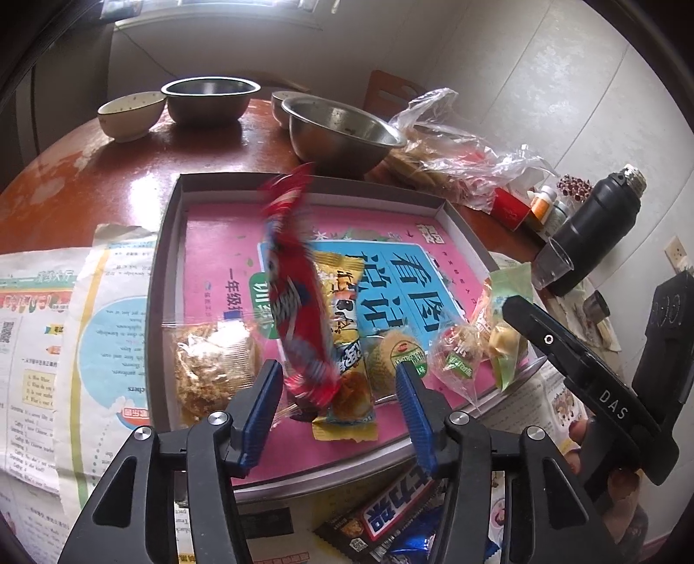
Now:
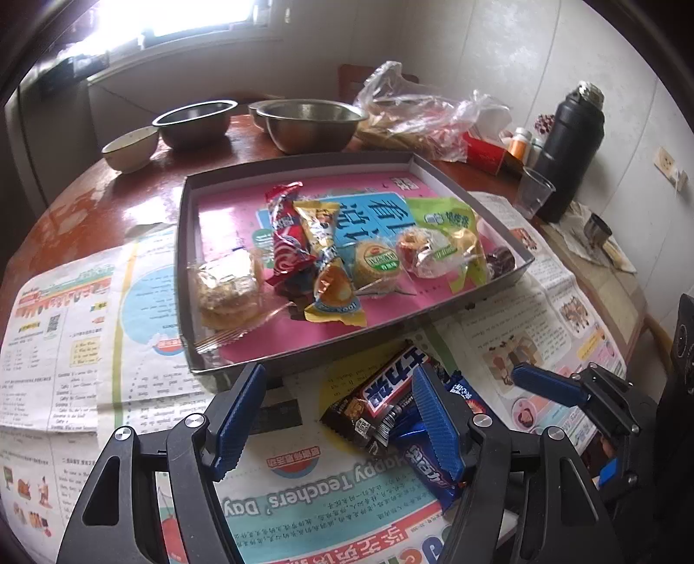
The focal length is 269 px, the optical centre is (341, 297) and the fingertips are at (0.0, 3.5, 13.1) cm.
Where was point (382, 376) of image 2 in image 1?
[385, 497]
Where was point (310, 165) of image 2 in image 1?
[332, 190]
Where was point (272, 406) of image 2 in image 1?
[261, 513]
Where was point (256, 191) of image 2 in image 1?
[261, 209]
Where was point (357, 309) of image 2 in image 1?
[371, 421]
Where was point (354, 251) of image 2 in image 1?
[378, 344]
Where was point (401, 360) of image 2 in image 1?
[406, 478]
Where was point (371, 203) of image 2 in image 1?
[394, 258]
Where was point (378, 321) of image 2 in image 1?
[390, 434]
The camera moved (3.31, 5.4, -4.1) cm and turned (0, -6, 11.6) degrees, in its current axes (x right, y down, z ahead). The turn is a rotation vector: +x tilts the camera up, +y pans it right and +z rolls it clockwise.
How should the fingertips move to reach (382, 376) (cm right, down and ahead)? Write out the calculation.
Match in image 1: (385, 497)
Lens distortion: too large to triangulate
Estimated depth ≈ 15.1 cm
Right of the camera ≈ 2.4 cm
Down from the camera ≈ 4.7 cm
Offset = (right, down, depth) - fingertips = (2.4, 4.7, 15.1) - (0.0, 3.5, 13.1) = (2.4, 1.2, 2.0) cm
Would closing now pinch that exact spot? no
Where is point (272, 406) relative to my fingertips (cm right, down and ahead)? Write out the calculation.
Match in image 1: (261, 513)
Lens distortion: too large to triangulate
Estimated depth ≈ 14.6 cm
Right of the camera ≈ -4.1 cm
Down from the camera ≈ 6.5 cm
Offset = (right, down, depth) - fingertips = (-4.1, 6.5, 14.6) - (0.0, 3.5, 13.1) = (-4.1, 3.0, 1.5) cm
Would closing now pinch that exact spot? no
